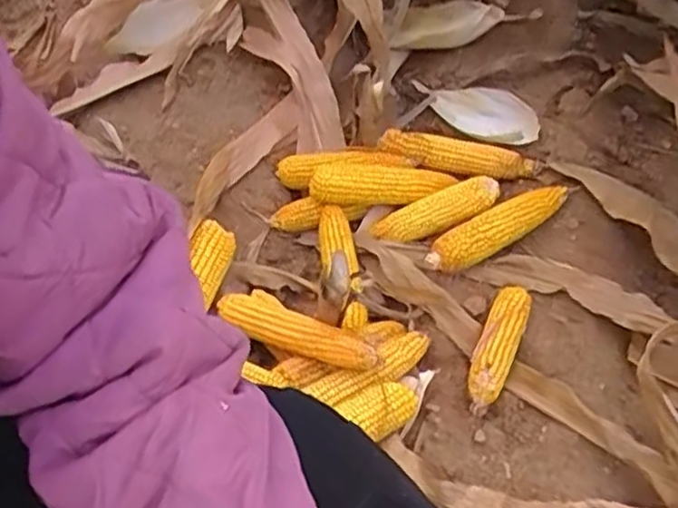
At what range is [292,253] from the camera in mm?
996

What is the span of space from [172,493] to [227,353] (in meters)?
0.074

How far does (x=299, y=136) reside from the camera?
3.560 feet

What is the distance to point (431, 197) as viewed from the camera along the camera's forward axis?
95.9 cm

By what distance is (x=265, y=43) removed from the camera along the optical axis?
111.1cm

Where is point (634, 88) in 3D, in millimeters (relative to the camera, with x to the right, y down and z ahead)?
(434, -243, 1048)

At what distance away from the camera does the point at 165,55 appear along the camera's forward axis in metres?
1.171

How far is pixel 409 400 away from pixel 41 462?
1.730 ft

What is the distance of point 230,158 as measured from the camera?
104.5cm

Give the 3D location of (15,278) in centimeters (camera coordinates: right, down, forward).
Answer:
(-12.0, 0.9, 26.6)

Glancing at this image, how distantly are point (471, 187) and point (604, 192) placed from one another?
0.574ft

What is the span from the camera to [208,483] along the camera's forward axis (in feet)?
0.967

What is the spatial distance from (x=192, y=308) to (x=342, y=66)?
976mm

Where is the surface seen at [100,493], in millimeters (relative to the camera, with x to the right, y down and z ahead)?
(-101, 101, 303)

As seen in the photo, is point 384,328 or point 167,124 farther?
point 167,124

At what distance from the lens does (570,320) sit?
853 millimetres

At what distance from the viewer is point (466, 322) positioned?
865mm

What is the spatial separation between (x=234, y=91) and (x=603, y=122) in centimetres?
55.8

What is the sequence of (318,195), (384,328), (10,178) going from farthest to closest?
(318,195) > (384,328) > (10,178)

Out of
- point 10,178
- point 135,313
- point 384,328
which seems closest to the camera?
point 10,178

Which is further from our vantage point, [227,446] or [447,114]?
[447,114]

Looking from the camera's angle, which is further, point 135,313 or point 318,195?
point 318,195

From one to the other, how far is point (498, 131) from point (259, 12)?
44.0 centimetres
